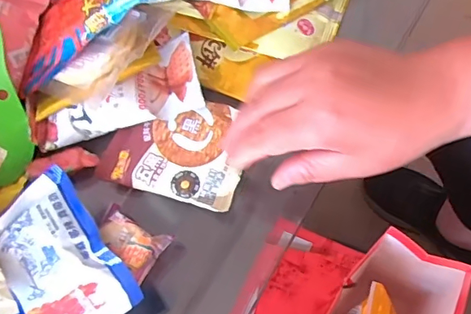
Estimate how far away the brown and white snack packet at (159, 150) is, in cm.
36.7
